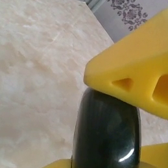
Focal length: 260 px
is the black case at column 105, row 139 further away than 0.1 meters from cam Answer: No.
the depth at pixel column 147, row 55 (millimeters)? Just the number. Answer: 69
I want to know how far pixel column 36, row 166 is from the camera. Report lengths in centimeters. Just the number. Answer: 28.8
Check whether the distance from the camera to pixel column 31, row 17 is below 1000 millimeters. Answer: Yes.
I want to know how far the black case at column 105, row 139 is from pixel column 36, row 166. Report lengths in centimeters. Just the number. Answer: 23.7
